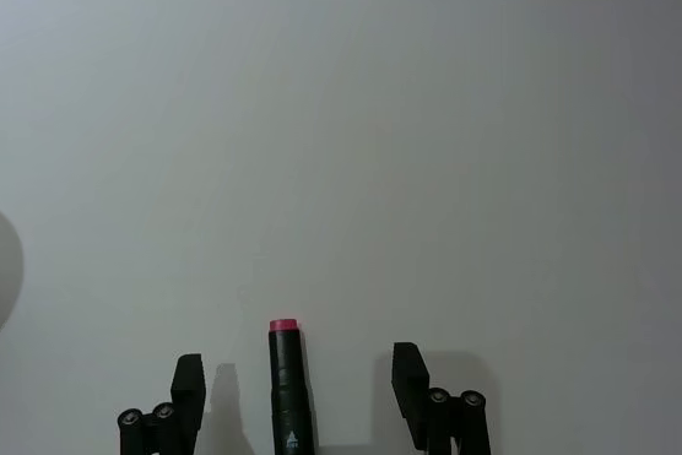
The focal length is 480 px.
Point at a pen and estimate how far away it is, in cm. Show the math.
Pixel: (287, 385)
Opposite edges: (271, 398), (308, 396)
Size in the image = √((308 - 271)² + (398 - 396)²) = 37 px
Physical size ≈ 1.5 cm
Distance = focal length · physical size / size in the image = 480 · 1.5 / 37 = 19.5 cm
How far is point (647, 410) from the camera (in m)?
0.212
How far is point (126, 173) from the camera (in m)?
0.262
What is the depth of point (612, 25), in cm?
30.3
